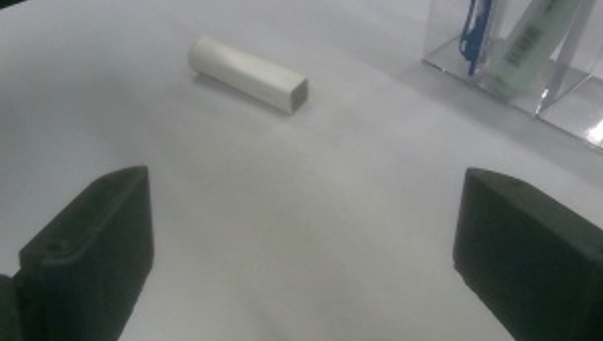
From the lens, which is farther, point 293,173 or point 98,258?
point 293,173

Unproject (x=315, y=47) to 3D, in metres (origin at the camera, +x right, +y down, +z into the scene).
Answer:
(0.010, -0.092, 0.331)

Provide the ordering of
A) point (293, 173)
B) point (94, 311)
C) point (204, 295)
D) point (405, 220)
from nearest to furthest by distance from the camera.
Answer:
1. point (94, 311)
2. point (204, 295)
3. point (405, 220)
4. point (293, 173)

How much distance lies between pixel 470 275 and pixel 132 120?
0.815 ft

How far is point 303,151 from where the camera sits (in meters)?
0.260

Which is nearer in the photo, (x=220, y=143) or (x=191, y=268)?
(x=191, y=268)

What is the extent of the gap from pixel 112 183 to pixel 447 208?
0.181 metres

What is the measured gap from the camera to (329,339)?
0.186 meters

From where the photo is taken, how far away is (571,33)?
22.2 cm

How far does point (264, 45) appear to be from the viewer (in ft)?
1.104

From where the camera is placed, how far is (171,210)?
236mm

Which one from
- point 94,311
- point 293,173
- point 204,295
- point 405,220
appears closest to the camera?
point 94,311

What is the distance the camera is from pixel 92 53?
1.134 feet

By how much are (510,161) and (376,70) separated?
10.7 centimetres

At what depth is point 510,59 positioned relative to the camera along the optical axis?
0.257m

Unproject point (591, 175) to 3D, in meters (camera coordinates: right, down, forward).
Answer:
(0.147, 0.002, 0.237)

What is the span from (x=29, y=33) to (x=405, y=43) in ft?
1.071

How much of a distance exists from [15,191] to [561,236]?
10.88 inches

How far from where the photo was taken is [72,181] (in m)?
0.253

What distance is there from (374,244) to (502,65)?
13.4cm

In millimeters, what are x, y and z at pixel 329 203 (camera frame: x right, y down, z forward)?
(14, 17, 233)

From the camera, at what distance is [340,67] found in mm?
312

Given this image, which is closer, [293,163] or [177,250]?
[177,250]
